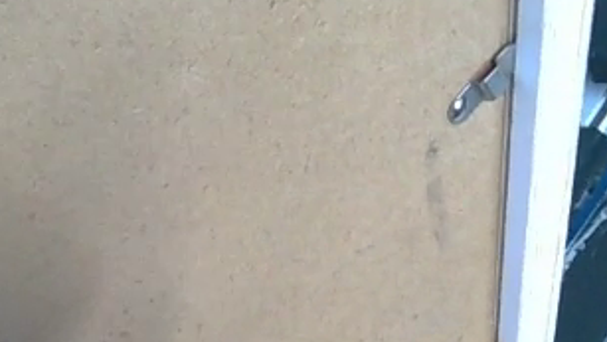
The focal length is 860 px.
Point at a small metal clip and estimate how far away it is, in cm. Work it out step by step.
Position in the image: (487, 87)
Edges: (451, 123), (513, 62)
Size in the image = sqrt((513 - 451)^2 + (123 - 62)^2) = 87 px
Actual size ≈ 2.0 cm
Depth = focal length * actual size / size in the image = 860 * 2.0 / 87 = 19.8 cm
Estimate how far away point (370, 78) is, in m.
0.182
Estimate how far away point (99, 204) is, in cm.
16.9
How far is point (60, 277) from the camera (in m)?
0.174
